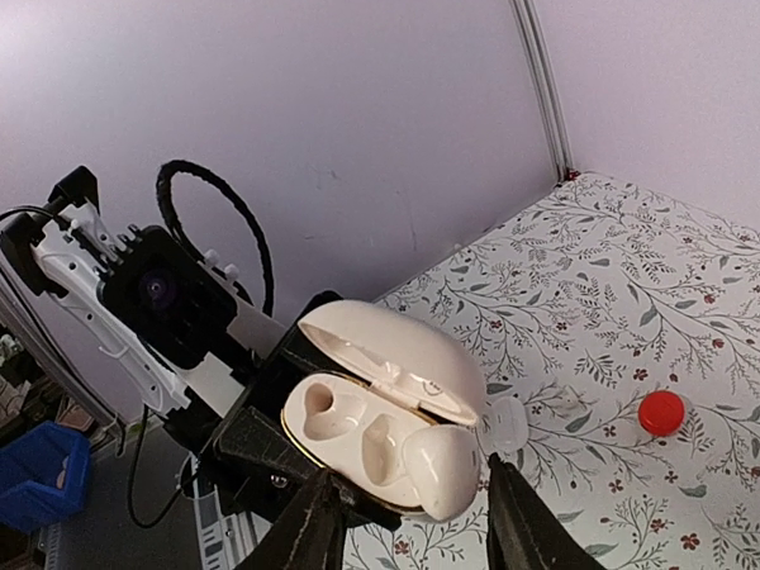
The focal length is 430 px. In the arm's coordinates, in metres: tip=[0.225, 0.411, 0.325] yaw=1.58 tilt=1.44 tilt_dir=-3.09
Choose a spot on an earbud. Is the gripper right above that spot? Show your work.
Earbud: at (440, 455)
Where the gripper would land: (412, 484)
Gap right in the picture ≈ 0.014 m
Gap up in the picture ≈ -0.008 m, after correcting for the viewing angle (in raw pixels, the point is above the landing spot)
Picture right, in the arm's axes = (cos(yaw), sin(yaw)) = (cos(1.58), sin(1.58)) = (-0.009, 1.000)
Picture up, in the arm's axes = (-sin(yaw), cos(yaw)) = (-1.000, -0.009)
Move = gap right × picture right + gap up × picture up = 0.014 × (-0.009, 1.000) + (-0.008) × (-1.000, -0.009) = (0.008, 0.014) m
Goal = tip + move = (0.225, 0.411) + (0.008, 0.014) = (0.233, 0.425) m
Length of the move = √(0.008² + 0.014²) = 0.016 m
Lined up (within 0.02 m)? 0.016 < 0.02, so yes
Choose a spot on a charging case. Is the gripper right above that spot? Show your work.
Charging case: at (367, 423)
Where the gripper would land: (412, 484)
Gap right in the picture ≈ -0.006 m
Gap up in the picture ≈ 0.010 m
Picture right, in the arm's axes = (cos(yaw), sin(yaw)) = (cos(1.58), sin(1.58)) = (-0.009, 1.000)
Picture up, in the arm's axes = (-sin(yaw), cos(yaw)) = (-1.000, -0.009)
Move = gap right × picture right + gap up × picture up = -0.006 × (-0.009, 1.000) + 0.010 × (-1.000, -0.009) = (-0.010, -0.006) m
Goal = tip + move = (0.225, 0.411) + (-0.010, -0.006) = (0.215, 0.405) m
Length of the move = √((-0.010)² + (-0.006)²) = 0.012 m
Lined up (within 0.02 m)? 0.012 < 0.02, so yes
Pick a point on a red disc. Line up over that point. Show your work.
Red disc: at (663, 405)
Where the gripper would land: (412, 484)
Gap right in the picture ≈ 0.161 m
Gap up in the picture ≈ 0.176 m
Picture right, in the arm's axes = (cos(yaw), sin(yaw)) = (cos(1.58), sin(1.58)) = (-0.009, 1.000)
Picture up, in the arm's axes = (-sin(yaw), cos(yaw)) = (-1.000, -0.009)
Move = gap right × picture right + gap up × picture up = 0.161 × (-0.009, 1.000) + 0.176 × (-1.000, -0.009) = (-0.177, 0.159) m
Goal = tip + move = (0.225, 0.411) + (-0.177, 0.159) = (0.048, 0.570) m
Length of the move = √((-0.177)² + 0.159²) = 0.238 m
Lined up before the move (within 0.02 m)? 0.238 ≥ 0.02, so no
